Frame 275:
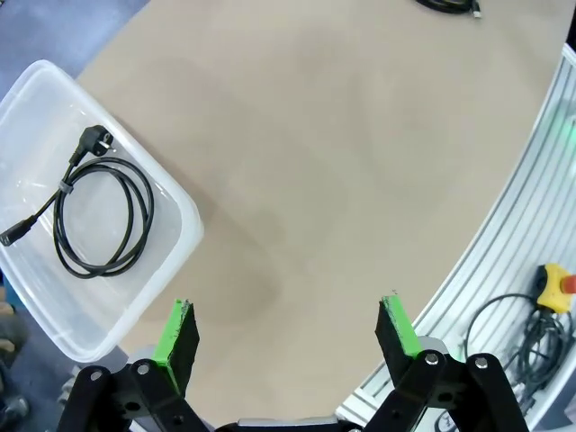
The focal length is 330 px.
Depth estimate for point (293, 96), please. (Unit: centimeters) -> 39.2 centimetres
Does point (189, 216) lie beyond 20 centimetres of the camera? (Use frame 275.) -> yes
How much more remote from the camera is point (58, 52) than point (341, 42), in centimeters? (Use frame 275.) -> 99.0 centimetres
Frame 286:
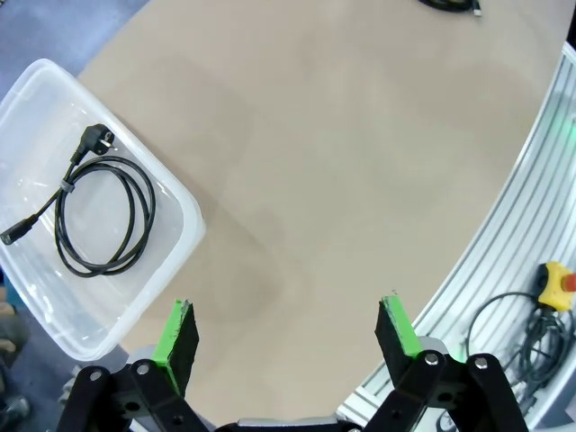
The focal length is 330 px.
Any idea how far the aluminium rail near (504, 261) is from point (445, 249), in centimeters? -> 25.5 centimetres
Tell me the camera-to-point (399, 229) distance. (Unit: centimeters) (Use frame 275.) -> 37.7 centimetres
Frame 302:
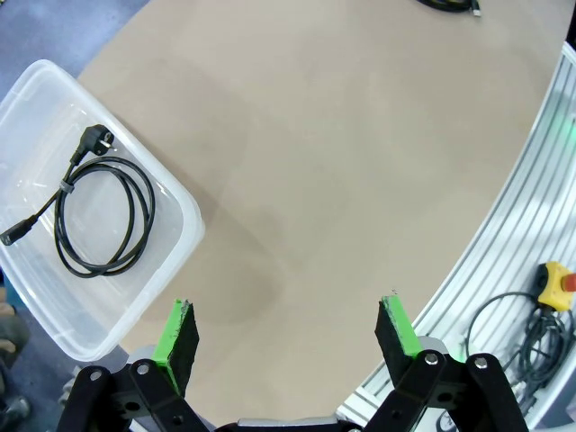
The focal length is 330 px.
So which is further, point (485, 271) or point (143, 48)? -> point (485, 271)
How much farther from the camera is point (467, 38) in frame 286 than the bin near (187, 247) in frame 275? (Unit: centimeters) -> 11.6 centimetres
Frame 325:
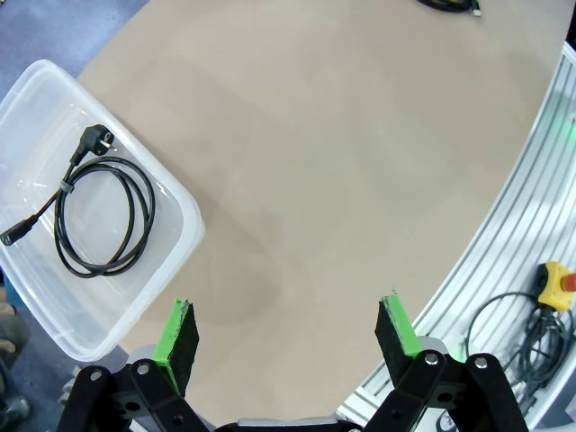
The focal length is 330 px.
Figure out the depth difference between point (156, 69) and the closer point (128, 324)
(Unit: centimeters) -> 13.5 centimetres
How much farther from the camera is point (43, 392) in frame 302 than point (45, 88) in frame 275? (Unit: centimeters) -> 90.0 centimetres
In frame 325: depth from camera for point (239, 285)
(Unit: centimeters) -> 37.6 centimetres
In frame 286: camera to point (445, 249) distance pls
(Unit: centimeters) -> 37.3 centimetres
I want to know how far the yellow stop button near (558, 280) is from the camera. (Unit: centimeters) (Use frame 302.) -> 44.9 centimetres
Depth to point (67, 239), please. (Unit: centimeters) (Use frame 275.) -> 37.2 centimetres
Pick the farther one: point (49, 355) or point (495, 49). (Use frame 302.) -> point (49, 355)
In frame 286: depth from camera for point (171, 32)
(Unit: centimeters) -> 40.5 centimetres
